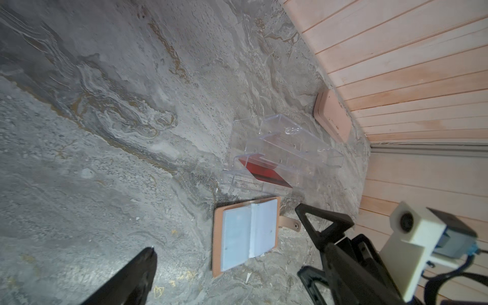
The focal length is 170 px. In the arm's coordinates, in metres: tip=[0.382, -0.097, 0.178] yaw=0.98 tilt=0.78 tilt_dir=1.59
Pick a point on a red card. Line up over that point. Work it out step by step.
Red card: at (264, 171)
Spot straight below the gripper: (161, 192)
Offset right in the image ≈ 0.190 m
Offset up in the image ≈ 0.008 m
Image right, in the arm's axes = (cos(yaw), sin(yaw)) = (cos(0.98), sin(0.98)) = (0.557, 0.830)
Image up, in the arm's axes = (-sin(yaw), cos(yaw)) = (-0.830, 0.557)
Move = offset right × image right + offset up × image up = 0.190 × (0.557, 0.830) + 0.008 × (-0.830, 0.557) = (0.099, 0.162) m
New position = tip + move = (0.382, -0.097) + (0.099, 0.162) = (0.481, 0.065) m
Length of the move = √(0.099² + 0.162²) = 0.190 m
Lined up before moving (within 0.02 m)? 0.190 ≥ 0.02, so no
